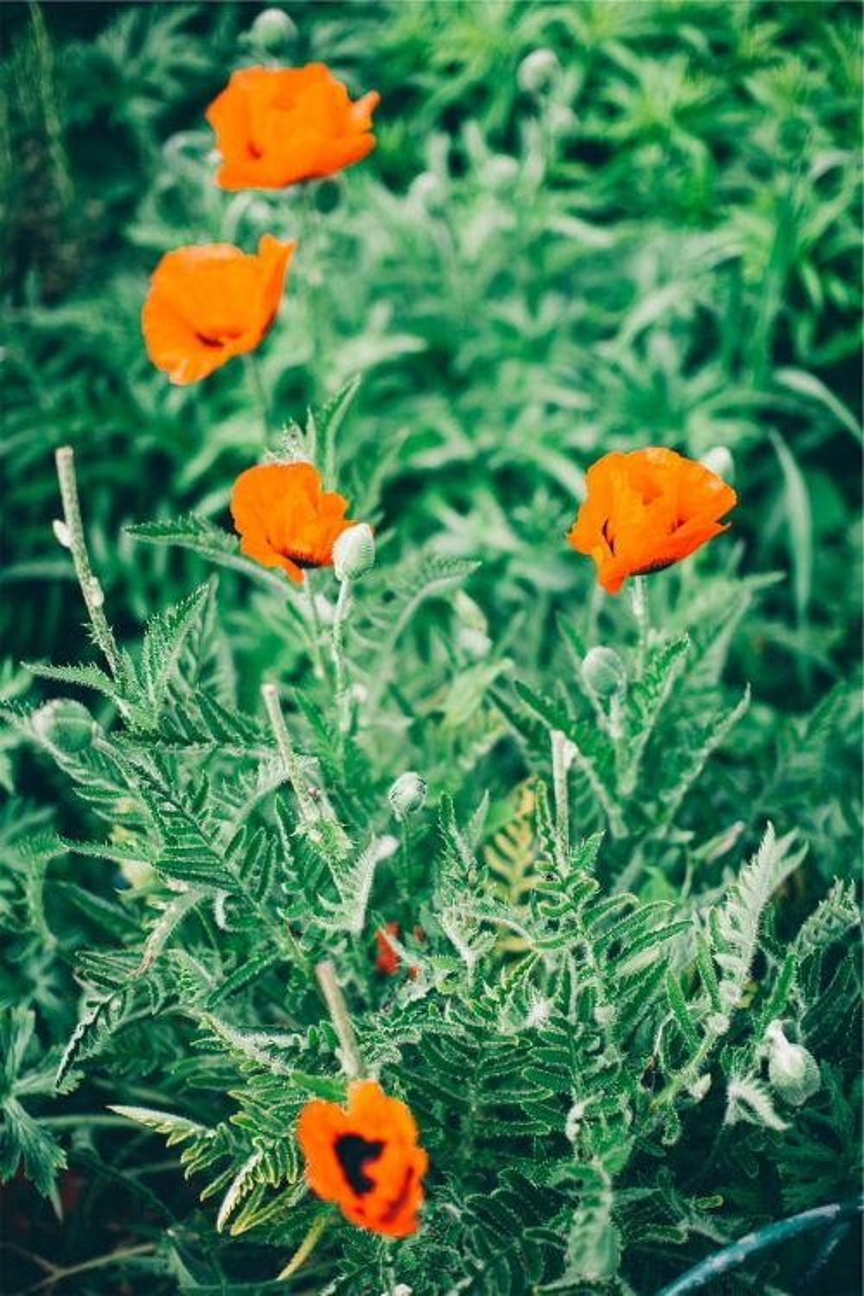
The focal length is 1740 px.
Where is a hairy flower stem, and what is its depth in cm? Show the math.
Position in the image: (83, 560)
Edge pixels: (59, 450), (114, 678)
Size in pixels = √((114 − 59)² + (678 − 450)²) = 235 px
True size ≈ 10.6 cm
Distance = focal length × true size / size in pixels = 1740 × 10.6 / 235 = 78.5 cm
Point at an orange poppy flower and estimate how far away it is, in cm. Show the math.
Position in the image: (287, 127)
Edge pixels: (216, 135), (370, 116)
Size in pixels = √((370 − 216)² + (135 − 116)²) = 155 px
True size ≈ 9.1 cm
Distance = focal length × true size / size in pixels = 1740 × 9.1 / 155 = 102.2 cm
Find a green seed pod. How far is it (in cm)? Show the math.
Position in the image: (790, 1068)
Edge pixels: (771, 1023), (806, 1101)
Size in pixels = √((806 − 771)² + (1101 − 1023)²) = 85 px
True size ≈ 3.7 cm
Distance = focal length × true size / size in pixels = 1740 × 3.7 / 85 = 75.7 cm
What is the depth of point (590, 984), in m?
0.798
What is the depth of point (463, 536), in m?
1.237
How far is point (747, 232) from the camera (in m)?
1.323
